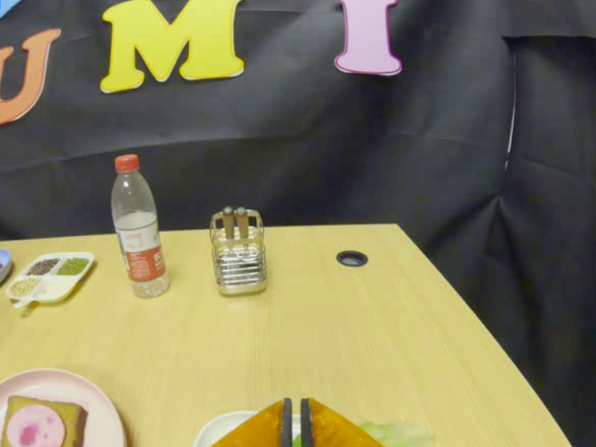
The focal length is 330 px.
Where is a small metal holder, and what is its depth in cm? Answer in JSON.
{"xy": [236, 236], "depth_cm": 43.3}
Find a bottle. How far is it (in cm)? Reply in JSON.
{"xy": [132, 195], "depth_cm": 37.9}
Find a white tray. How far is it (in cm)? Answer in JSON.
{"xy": [55, 286], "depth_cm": 43.2}
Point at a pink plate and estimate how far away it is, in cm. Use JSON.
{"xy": [60, 386], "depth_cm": 25.6}
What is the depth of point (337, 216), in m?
0.889
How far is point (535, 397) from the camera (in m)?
0.281
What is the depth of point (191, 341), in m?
0.383
